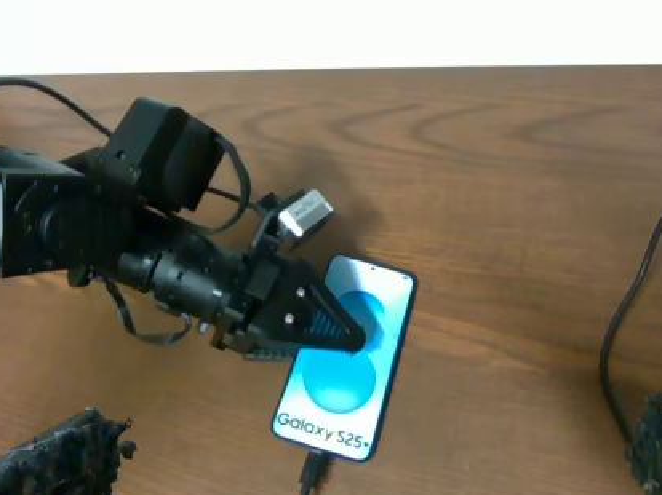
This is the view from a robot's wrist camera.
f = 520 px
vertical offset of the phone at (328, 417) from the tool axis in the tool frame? 7.7 inches down
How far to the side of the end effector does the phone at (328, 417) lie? 1.0 inches left
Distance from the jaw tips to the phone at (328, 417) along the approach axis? 9.3 inches
